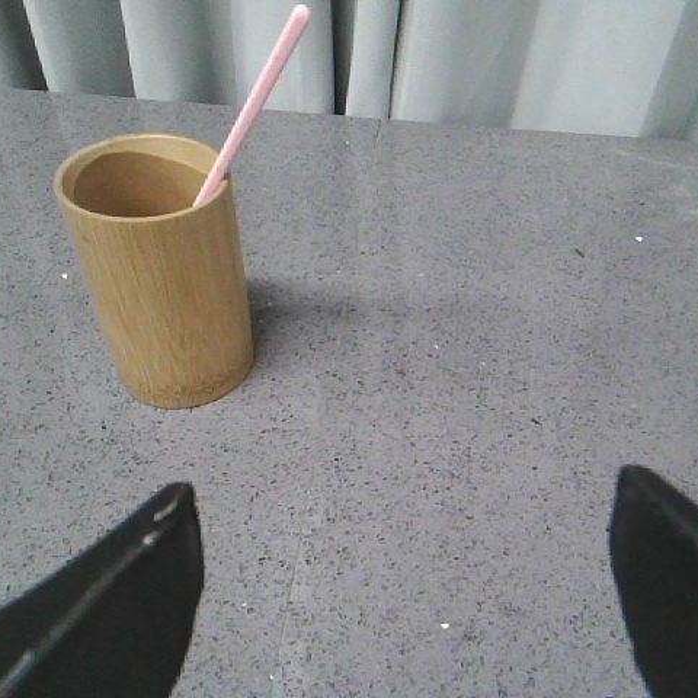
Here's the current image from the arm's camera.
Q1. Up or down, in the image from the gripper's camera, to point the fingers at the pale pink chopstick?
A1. Looks like up.

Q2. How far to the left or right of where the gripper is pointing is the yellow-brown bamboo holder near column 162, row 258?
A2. 11.5 cm to the left.

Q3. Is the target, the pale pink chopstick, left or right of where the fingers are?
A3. Left, that's it.

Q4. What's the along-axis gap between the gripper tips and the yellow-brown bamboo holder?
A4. It's 22.3 cm.

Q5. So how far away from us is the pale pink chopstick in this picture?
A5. Around 30.4 cm.

